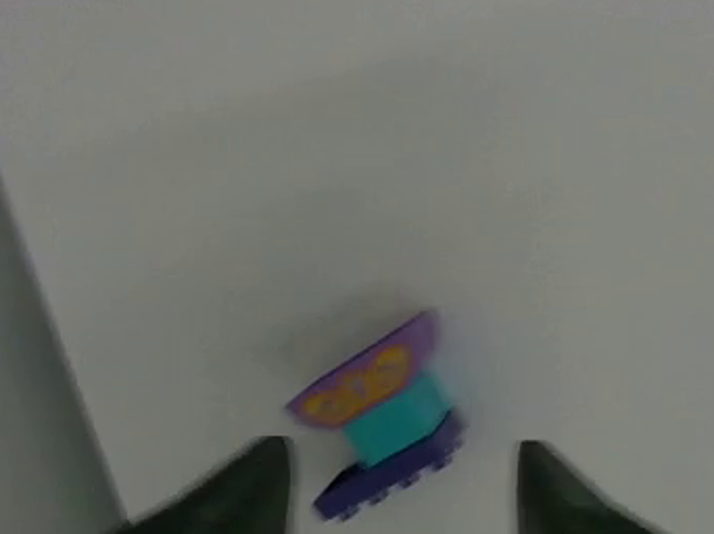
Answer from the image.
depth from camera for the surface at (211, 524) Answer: around 9.9 cm
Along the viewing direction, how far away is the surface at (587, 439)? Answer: around 30.8 cm
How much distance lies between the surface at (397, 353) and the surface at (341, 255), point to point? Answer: around 5.5 cm
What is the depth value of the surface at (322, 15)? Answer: around 31.7 cm
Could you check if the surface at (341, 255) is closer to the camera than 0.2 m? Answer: no
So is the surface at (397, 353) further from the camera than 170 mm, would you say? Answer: yes
